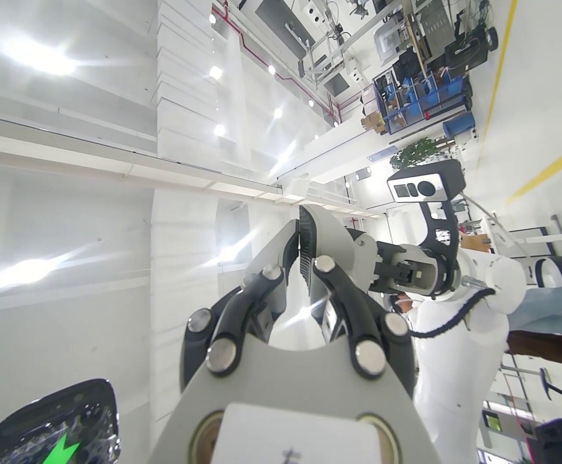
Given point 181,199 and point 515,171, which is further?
point 181,199

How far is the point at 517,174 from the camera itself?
270.0cm

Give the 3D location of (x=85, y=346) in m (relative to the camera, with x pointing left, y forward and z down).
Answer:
(3.827, 3.511, 2.326)

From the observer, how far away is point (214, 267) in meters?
4.738

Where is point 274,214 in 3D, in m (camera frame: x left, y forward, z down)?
(0.696, 5.891, -0.075)

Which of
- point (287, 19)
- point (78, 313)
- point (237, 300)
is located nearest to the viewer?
point (237, 300)

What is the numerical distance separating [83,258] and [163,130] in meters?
2.838

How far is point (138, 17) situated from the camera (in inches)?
158.09

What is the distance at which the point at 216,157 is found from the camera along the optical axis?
4526mm

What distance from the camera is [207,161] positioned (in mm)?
4382

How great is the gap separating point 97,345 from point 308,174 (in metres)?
5.734

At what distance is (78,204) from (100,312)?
2.084 metres

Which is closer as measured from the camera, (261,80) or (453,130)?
(453,130)

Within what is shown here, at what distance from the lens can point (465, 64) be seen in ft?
8.541

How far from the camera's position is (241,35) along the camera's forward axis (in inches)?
225.81

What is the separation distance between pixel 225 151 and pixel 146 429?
5969mm

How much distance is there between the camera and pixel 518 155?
2529 millimetres

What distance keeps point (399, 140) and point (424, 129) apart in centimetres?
48.6

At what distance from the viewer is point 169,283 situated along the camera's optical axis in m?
4.146

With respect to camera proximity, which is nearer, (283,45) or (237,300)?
(237,300)

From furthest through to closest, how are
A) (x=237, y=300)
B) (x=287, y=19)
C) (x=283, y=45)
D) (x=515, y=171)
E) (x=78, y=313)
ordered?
(x=283, y=45) → (x=287, y=19) → (x=78, y=313) → (x=515, y=171) → (x=237, y=300)

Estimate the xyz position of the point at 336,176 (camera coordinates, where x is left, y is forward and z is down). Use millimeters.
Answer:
(-1088, 5589, -1147)

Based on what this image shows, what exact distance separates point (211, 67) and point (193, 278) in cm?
494.0
